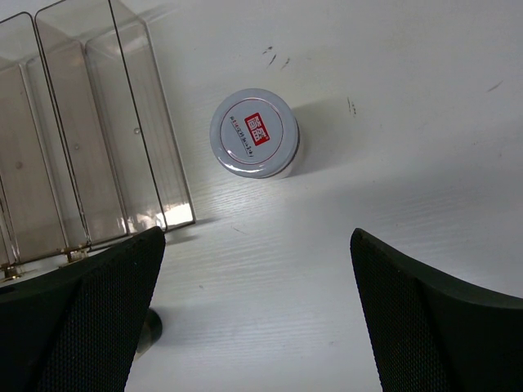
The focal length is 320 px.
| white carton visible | N. |
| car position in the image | Not in frame. |
